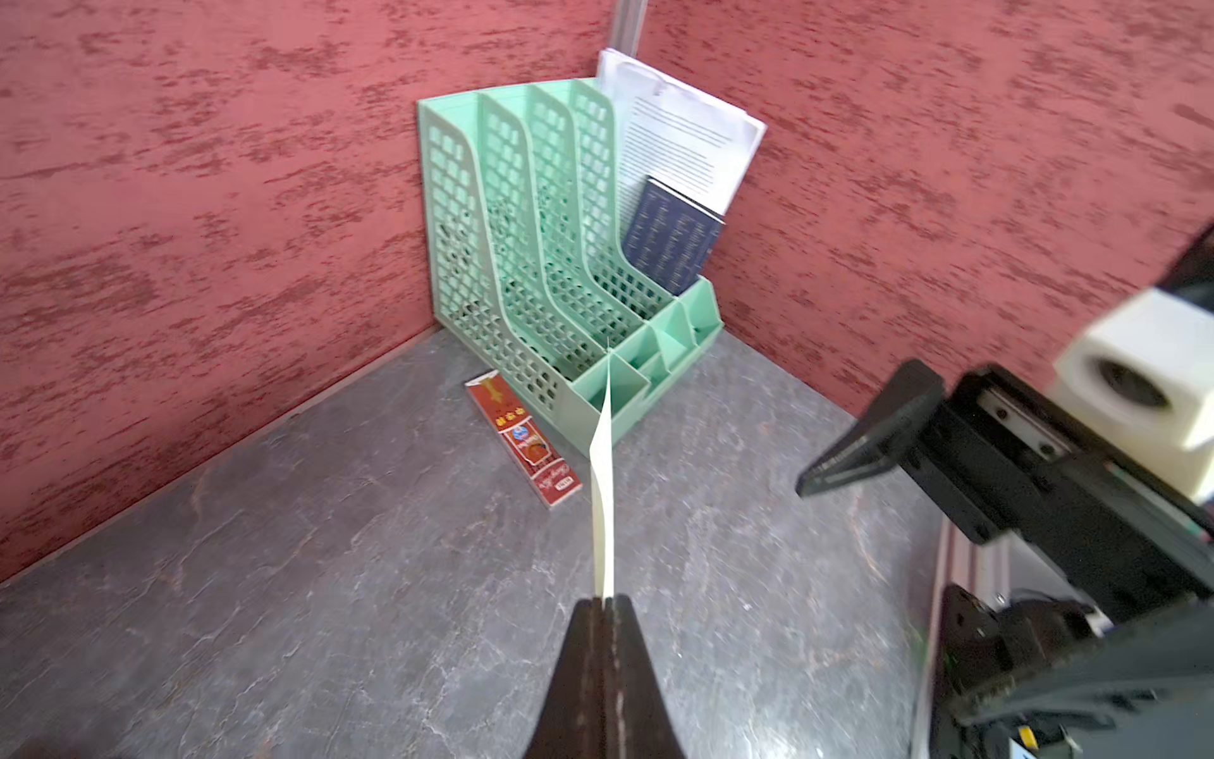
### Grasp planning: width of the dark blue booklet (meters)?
0.129

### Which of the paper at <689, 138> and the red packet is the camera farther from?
paper

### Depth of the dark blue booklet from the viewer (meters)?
0.648

